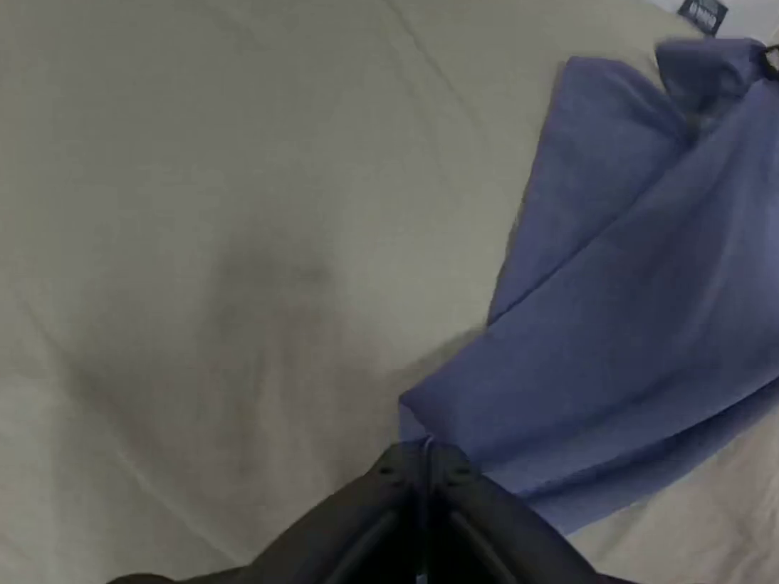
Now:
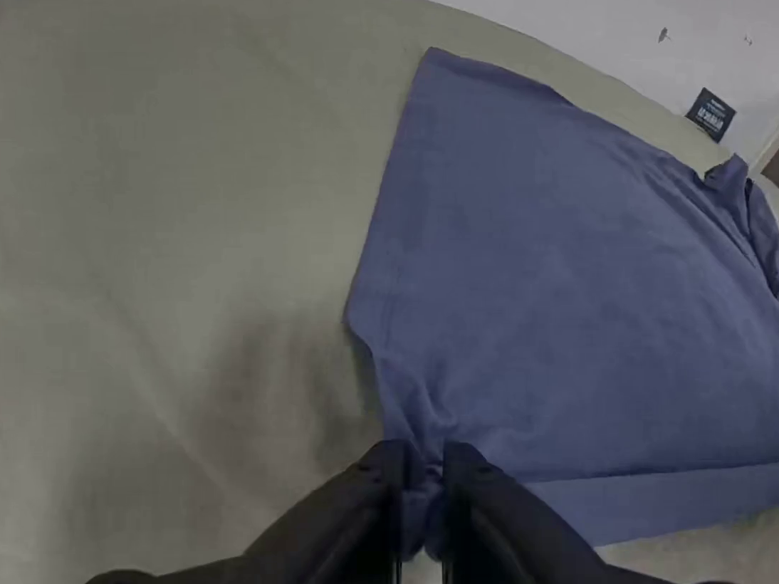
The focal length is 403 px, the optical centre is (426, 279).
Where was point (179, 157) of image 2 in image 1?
[117, 177]
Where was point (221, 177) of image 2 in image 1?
[165, 194]
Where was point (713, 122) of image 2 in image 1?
[706, 19]
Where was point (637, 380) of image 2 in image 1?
[636, 359]
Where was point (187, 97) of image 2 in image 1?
[118, 94]
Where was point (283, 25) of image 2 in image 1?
out of view
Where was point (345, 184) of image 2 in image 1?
[303, 171]
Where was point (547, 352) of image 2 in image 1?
[541, 345]
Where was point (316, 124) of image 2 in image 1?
[263, 97]
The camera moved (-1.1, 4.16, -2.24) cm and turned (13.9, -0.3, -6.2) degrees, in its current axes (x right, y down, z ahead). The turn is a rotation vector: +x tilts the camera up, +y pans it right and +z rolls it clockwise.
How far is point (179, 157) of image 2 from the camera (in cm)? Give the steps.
In image 1: (117, 177)
Lens distortion: too large to triangulate
Depth: about 19.4 cm
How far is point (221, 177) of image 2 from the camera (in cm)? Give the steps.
In image 1: (165, 194)
Lens distortion: too large to triangulate
Depth: about 19.5 cm
